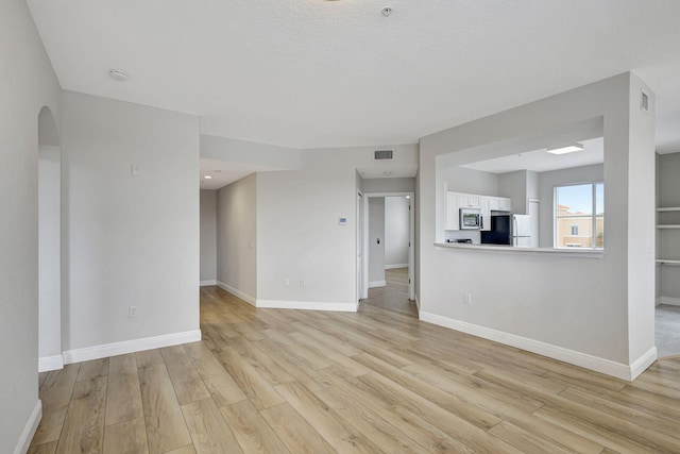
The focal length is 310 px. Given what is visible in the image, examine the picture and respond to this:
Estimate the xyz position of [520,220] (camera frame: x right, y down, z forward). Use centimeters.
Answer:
(410, -15, 714)

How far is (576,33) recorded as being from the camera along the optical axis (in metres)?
2.30

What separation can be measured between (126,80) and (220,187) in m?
4.62

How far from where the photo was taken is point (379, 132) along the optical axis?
15.2 ft

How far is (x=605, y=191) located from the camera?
299 centimetres

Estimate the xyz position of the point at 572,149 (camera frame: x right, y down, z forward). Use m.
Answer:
(3.93, -1.31, 5.31)

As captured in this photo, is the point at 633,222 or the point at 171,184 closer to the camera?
the point at 633,222

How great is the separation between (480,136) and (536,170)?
4.44m

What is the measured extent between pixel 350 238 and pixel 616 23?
13.1 ft

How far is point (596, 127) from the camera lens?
327 centimetres

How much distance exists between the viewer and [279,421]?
2.25m

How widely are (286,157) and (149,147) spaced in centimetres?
223

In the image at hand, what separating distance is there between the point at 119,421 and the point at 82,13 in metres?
2.84

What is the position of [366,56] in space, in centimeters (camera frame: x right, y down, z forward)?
(22, -141, 261)

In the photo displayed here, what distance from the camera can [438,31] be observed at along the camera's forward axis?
7.43 ft

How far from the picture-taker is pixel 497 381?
9.39 feet

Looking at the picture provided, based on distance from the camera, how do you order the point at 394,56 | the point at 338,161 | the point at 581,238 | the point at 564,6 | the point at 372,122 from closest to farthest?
the point at 564,6 → the point at 394,56 → the point at 372,122 → the point at 338,161 → the point at 581,238

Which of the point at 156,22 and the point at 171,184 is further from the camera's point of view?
the point at 171,184

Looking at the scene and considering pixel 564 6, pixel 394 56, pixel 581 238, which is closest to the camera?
pixel 564 6

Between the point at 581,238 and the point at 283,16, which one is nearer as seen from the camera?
the point at 283,16

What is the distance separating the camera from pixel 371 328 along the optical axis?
4492mm

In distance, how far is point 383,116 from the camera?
3994 millimetres

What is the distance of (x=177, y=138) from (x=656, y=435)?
508cm
